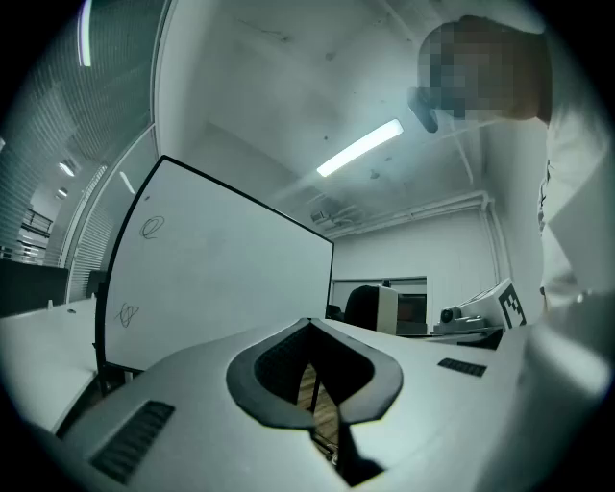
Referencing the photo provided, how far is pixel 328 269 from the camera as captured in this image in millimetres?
1063

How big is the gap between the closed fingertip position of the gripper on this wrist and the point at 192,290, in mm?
605

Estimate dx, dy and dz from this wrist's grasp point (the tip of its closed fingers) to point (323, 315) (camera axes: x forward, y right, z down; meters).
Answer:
(0.850, 0.103, 0.436)

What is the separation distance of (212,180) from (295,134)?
2.26 meters

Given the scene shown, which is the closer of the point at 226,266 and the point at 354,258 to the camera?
the point at 226,266

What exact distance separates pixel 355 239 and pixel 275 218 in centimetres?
283.4

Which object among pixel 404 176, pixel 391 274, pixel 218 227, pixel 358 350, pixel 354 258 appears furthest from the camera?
pixel 354 258

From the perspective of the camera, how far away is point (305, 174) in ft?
9.77

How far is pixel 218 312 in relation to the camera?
53.2cm

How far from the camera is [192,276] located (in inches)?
19.11

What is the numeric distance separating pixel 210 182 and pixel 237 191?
14.0 centimetres

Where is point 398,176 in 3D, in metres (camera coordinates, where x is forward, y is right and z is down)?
(1.802, 1.326, -1.026)

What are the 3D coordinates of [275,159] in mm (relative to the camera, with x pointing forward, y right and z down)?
(2714, -670, -1794)

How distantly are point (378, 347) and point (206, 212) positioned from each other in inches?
28.28

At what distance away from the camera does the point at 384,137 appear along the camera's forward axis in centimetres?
122.9

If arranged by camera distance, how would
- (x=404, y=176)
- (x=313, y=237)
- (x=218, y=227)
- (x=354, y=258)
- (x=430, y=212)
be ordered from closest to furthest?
(x=218, y=227)
(x=313, y=237)
(x=404, y=176)
(x=430, y=212)
(x=354, y=258)

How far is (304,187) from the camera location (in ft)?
10.67

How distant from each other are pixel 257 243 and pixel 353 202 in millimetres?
2371

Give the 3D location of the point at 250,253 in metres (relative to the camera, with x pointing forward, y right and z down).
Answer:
(0.679, -0.279, 0.034)

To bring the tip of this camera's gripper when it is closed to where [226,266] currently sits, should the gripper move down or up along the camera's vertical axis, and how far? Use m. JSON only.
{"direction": "down", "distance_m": 0.037}

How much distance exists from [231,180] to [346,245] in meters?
2.85

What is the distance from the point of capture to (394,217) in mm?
2469

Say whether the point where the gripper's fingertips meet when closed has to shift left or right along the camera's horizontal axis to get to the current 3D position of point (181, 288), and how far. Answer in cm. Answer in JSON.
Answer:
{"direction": "left", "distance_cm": 49.8}

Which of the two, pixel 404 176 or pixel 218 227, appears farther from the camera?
pixel 404 176

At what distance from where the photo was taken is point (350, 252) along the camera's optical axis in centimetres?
332.4

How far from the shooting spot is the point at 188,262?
0.48 metres

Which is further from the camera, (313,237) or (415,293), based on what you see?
(415,293)
